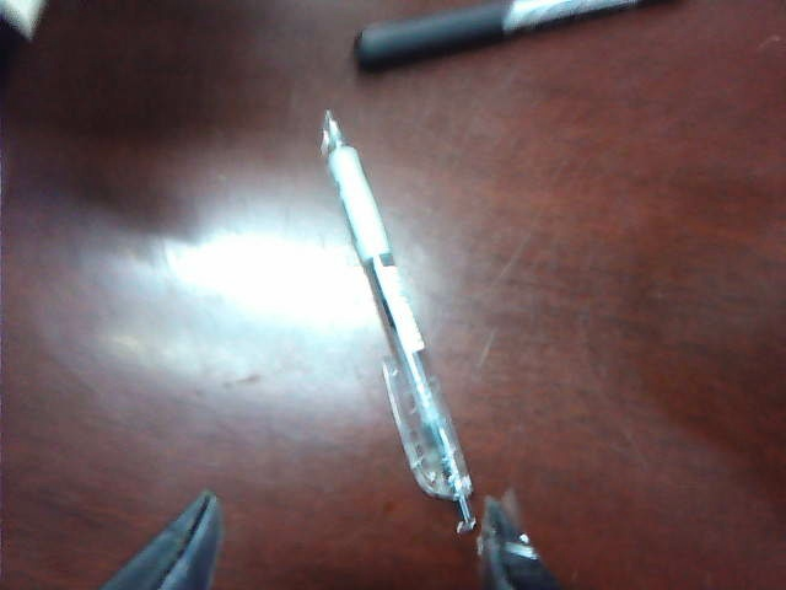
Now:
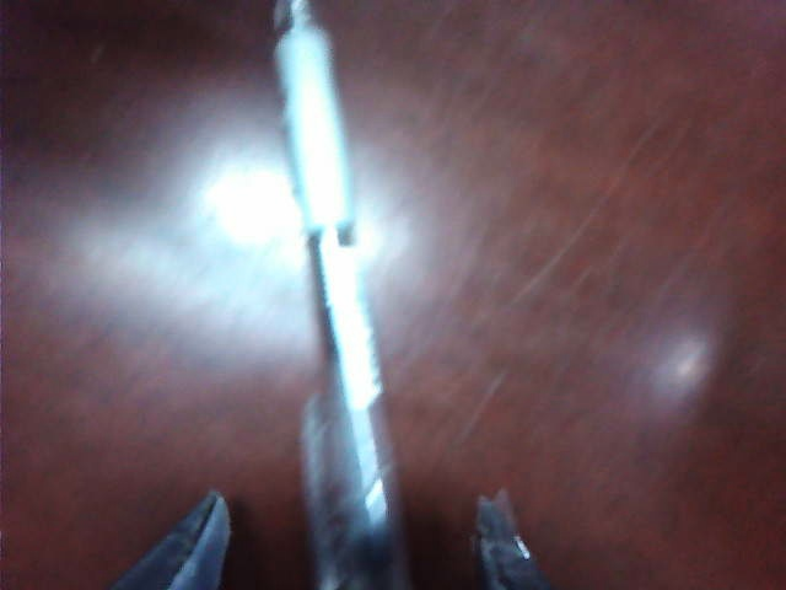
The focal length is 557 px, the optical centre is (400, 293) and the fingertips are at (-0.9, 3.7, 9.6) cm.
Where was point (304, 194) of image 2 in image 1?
[358, 241]
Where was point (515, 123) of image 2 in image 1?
[477, 177]
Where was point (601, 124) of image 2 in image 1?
[530, 168]
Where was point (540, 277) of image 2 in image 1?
[509, 265]
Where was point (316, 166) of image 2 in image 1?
[363, 223]
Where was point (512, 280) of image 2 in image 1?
[491, 270]
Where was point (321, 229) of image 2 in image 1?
[372, 259]
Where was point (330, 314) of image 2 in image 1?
[386, 305]
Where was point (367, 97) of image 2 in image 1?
[384, 177]
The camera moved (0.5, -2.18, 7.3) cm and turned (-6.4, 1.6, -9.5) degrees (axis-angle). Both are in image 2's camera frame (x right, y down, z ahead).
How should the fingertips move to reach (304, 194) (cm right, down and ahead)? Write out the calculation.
In image 1: (358, 241)
Lens distortion: small
Without the rotation = (358, 241) rotated by (6.4, -1.6, 9.5) degrees = (356, 170)
Parallax in x = 356 - 304 = 52 px
Pixels from centre = 356 - 400 = -44 px
Depth = (focal length · move right - pixels from centre · move ahead) / parallax = (557 · 0.5 - (-44) · 7.3) / 52 = (278.5 - (-321.2)) / 52 = 599.7 / 52 = 11.5 cm
Right of the camera = (x - centre x) · depth / focal length = (304 - 400) · 11.5 / 557 = -2.0 cm
Down from the camera = (y - centre y) · depth / focal length = (194 - 293) · 11.5 / 557 = -2.0 cm
Offset = (right, down, depth) - fingertips = (-2.0, -2.0, 11.5) - (-0.9, 3.7, 9.6) = (-1.1, -5.7, 1.9) cm
If I closed now, would that point be between the fingertips? no
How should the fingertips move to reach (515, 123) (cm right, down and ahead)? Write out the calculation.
In image 1: (477, 177)
Lens distortion: small
Without the rotation = (477, 177) rotated by (6.4, -1.6, 9.5) degrees = (487, 125)
Parallax in x = 487 - 515 = -28 px
Pixels from centre = 487 - 400 = 87 px
Depth = (focal length · move right - pixels from centre · move ahead) / parallax = (557 · 0.5 - 87 · 7.3) / (-28) = (278.5 - 635.1) / (-28) = -356.6 / (-28) = 12.7 cm
Right of the camera = (x - centre x) · depth / focal length = (515 - 400) · 12.7 / 557 = 2.6 cm
Down from the camera = (y - centre y) · depth / focal length = (123 - 293) · 12.7 / 557 = -3.9 cm
Offset = (right, down, depth) - fingertips = (2.6, -3.9, 12.7) - (-0.9, 3.7, 9.6) = (3.5, -7.6, 3.1) cm
If I closed now, would that point be between the fingertips? no
